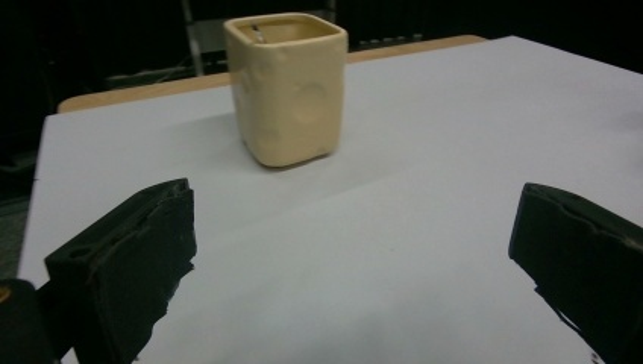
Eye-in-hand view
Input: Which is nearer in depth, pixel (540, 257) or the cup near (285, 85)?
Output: It's pixel (540, 257).
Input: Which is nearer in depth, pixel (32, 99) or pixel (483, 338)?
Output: It's pixel (483, 338).
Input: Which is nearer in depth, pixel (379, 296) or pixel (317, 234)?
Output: It's pixel (379, 296).
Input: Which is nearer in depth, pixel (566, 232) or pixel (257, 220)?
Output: It's pixel (566, 232).
